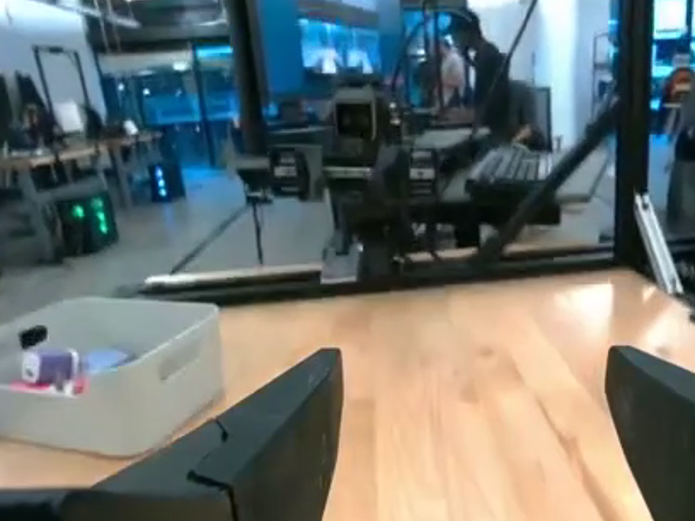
Operator: How far off is the bin seen at [128, 380] from whoever took this picture, in metres?
Robot: The depth at the bin seen at [128, 380] is 0.446 metres.
Operator: How far off is the spot at pixel [304, 68] from whoever took this picture, in metres?
Robot: The depth at the spot at pixel [304, 68] is 1.232 metres.
Operator: How far off is the spot at pixel [271, 126] from whoever took this picture, in metres?
Robot: The depth at the spot at pixel [271, 126] is 1.174 metres.
